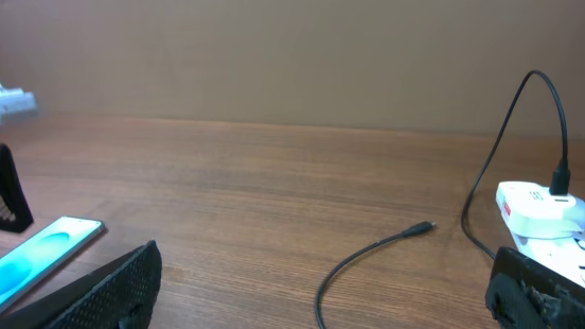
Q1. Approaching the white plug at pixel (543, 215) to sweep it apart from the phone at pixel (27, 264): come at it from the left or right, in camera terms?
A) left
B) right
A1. A)

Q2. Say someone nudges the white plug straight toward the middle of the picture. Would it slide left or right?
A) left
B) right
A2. A)

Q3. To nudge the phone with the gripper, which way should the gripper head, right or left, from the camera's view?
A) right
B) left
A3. B)

